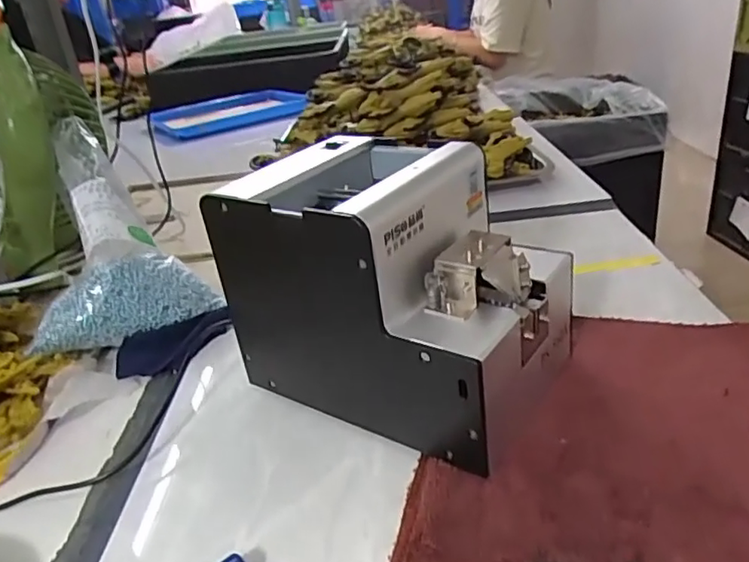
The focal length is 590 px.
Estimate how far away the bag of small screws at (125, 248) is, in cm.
51.3
